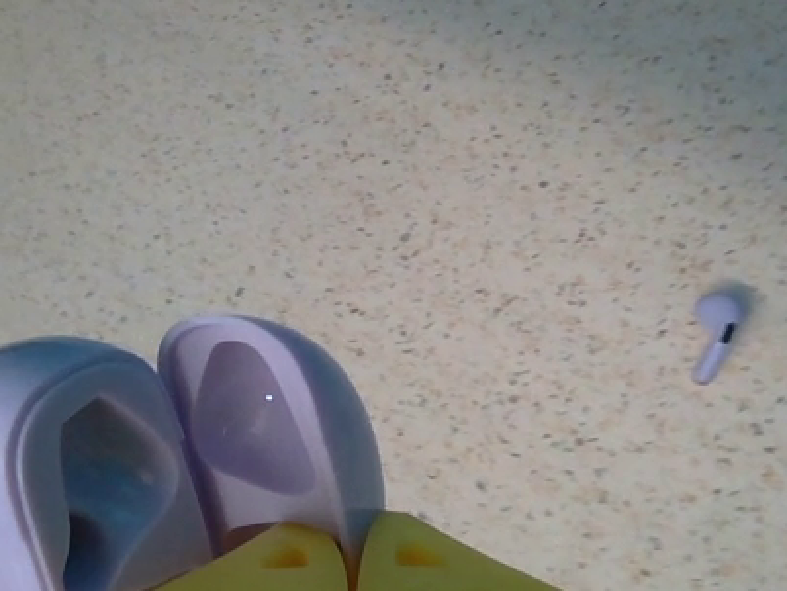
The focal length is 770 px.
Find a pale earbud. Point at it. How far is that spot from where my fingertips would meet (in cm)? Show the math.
Where the fingertips would meet: pixel (354, 558), depth ≈ 9.3 cm
Pale earbud: pixel (721, 310), depth ≈ 26.3 cm
Forward = object depth - fingertip depth = 26.3 - 9.3 = 17.0 cm
Right of the fingertips ≈ 12.9 cm
Down from the fingertips ≈ -2.2 cm
Total distance = √(forward² + right² + down²) = √(17.0² + 12.9² + (-2.2)²) = 21.5 cm
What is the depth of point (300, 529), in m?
0.087
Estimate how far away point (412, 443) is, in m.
0.308
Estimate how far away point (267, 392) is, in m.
0.091
